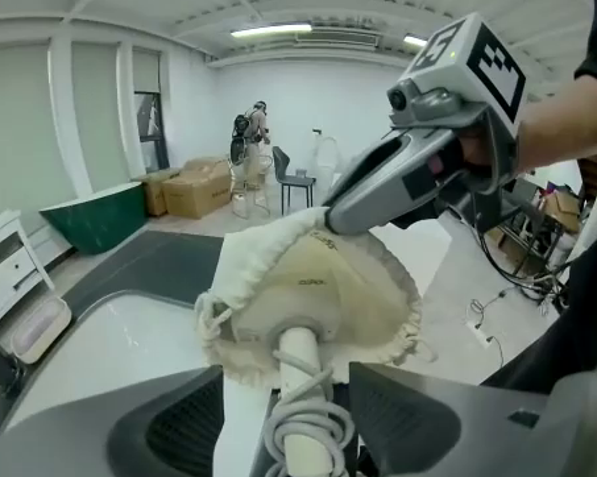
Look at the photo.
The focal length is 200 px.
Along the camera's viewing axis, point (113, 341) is 19.4 cm out.
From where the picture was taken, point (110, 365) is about 17.2 cm away.
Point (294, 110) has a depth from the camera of 367.3 cm.
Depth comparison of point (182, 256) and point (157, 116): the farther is point (157, 116).
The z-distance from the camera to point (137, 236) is 38.2 cm.
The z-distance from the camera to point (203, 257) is 33.0 cm.
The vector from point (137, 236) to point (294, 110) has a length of 416.0 cm.
